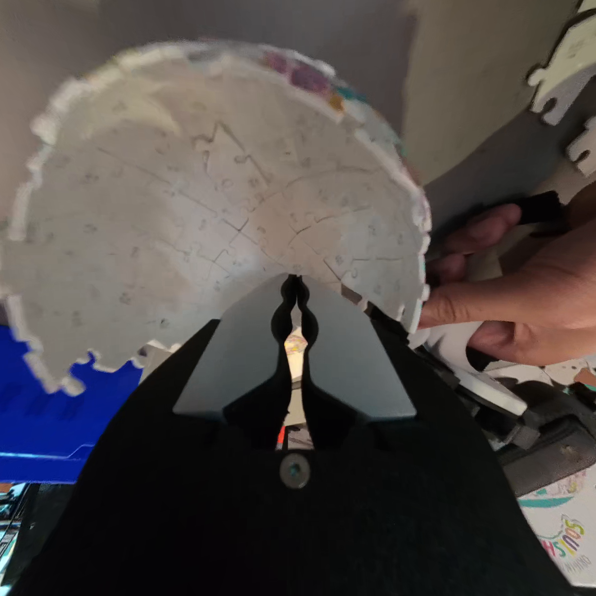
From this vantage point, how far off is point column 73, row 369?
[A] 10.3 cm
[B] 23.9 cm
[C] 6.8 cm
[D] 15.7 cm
B
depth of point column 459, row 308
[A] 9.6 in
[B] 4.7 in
B
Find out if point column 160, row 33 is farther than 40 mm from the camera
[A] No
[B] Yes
B
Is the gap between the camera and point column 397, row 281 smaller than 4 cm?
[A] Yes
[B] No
B
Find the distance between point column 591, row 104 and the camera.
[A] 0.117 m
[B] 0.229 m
A
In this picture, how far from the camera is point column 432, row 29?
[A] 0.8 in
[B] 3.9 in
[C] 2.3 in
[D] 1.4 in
B
